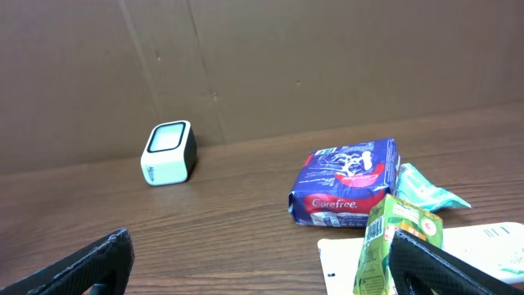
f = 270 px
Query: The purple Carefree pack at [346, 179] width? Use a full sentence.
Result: To fit around the purple Carefree pack at [346, 179], the fingers should spread 118mm.
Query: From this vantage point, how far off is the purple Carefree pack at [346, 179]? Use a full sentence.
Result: Measured from the camera, the purple Carefree pack at [346, 179] is 319mm away.
